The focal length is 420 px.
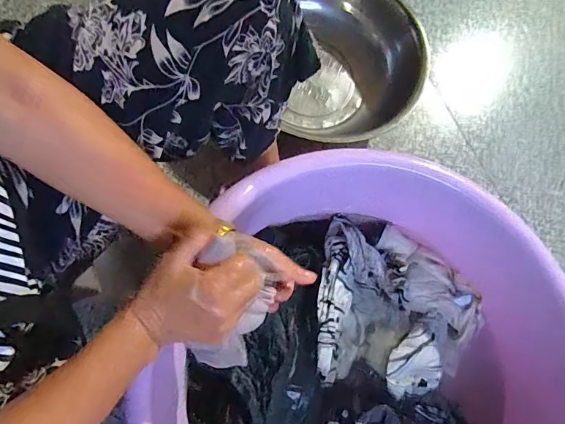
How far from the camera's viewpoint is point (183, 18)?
13.88 inches

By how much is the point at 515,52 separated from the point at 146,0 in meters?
0.888

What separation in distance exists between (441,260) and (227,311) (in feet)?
1.467

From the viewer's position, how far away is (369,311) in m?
0.678

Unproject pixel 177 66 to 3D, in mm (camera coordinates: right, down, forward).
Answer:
(-91, -127, 370)

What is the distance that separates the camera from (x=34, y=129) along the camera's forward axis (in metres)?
0.333

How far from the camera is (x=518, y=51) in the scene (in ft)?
3.120

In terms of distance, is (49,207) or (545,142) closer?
(49,207)

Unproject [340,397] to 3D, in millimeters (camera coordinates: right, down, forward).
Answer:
(86, 271, 621)

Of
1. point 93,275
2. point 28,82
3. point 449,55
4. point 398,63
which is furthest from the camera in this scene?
point 449,55

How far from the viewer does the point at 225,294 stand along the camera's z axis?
1.155 ft

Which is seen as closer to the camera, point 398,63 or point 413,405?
point 413,405

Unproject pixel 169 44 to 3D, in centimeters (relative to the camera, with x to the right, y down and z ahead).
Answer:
(-9.6, -14.2, 35.8)

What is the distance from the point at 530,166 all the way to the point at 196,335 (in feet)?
2.598

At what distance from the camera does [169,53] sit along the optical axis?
0.362 m

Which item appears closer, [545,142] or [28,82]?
[28,82]

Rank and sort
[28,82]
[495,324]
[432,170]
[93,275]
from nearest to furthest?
[28,82]
[93,275]
[432,170]
[495,324]

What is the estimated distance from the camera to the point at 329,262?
654 mm

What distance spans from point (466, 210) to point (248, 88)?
1.162 ft

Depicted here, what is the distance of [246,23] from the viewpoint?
1.188ft

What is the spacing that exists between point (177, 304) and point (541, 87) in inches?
36.97

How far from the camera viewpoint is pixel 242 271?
1.204 ft

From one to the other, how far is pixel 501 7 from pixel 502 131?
1.062 feet
